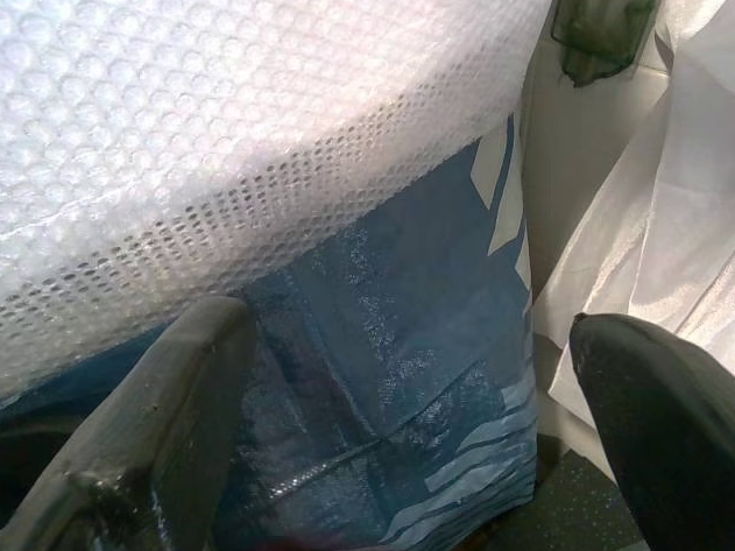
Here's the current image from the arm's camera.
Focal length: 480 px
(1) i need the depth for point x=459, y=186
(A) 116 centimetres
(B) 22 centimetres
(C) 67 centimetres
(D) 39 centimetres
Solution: D
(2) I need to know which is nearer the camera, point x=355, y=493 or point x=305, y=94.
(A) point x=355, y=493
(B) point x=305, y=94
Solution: B
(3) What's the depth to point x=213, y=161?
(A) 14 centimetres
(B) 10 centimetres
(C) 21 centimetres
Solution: C
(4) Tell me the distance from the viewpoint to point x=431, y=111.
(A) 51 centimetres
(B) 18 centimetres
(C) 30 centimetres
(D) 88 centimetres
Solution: C
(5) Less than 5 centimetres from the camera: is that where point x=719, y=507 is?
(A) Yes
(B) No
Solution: B
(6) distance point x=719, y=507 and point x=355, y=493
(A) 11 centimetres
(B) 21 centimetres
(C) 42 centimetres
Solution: C
